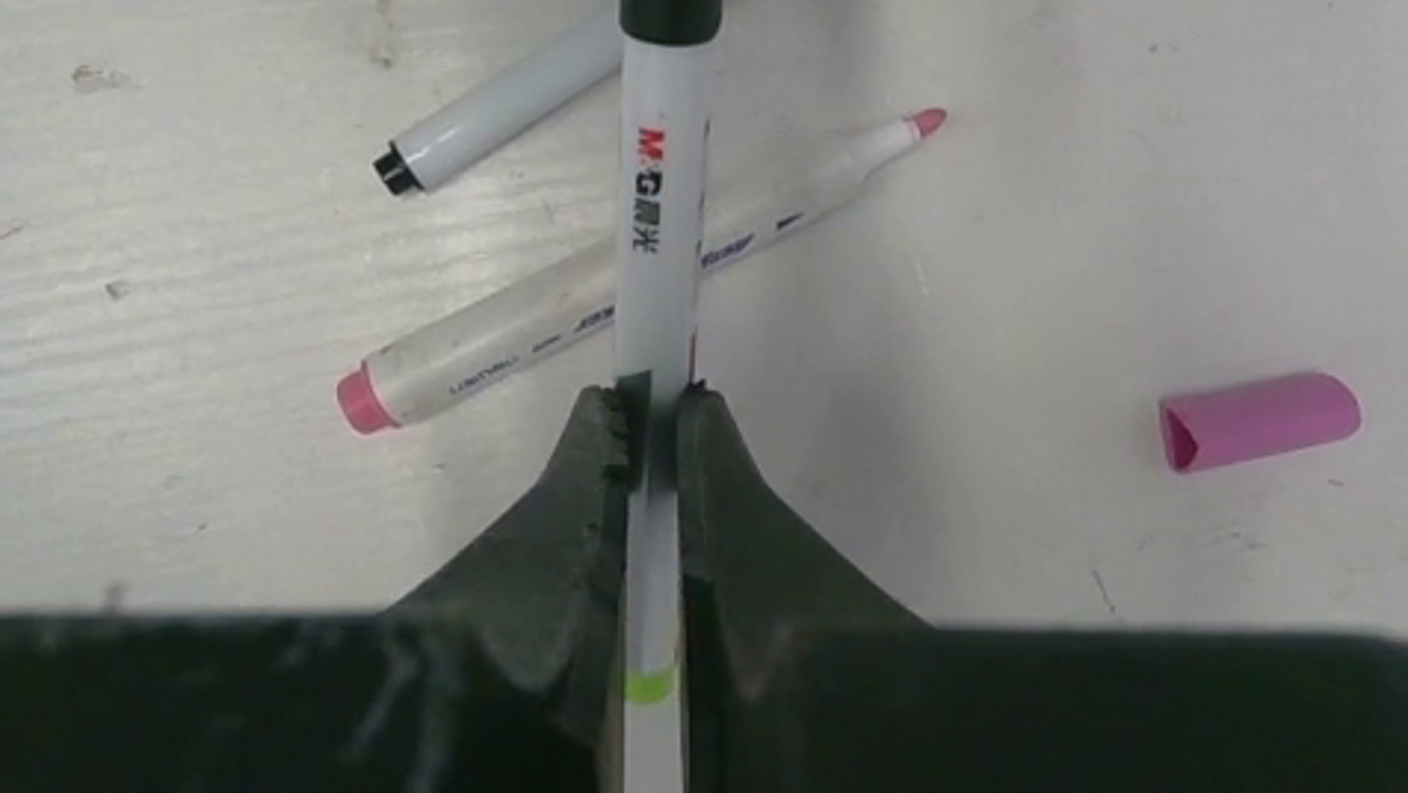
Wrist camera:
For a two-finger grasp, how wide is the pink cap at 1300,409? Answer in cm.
1.3 cm

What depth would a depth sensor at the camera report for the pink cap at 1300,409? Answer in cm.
19.4 cm

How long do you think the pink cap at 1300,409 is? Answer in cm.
3.2 cm

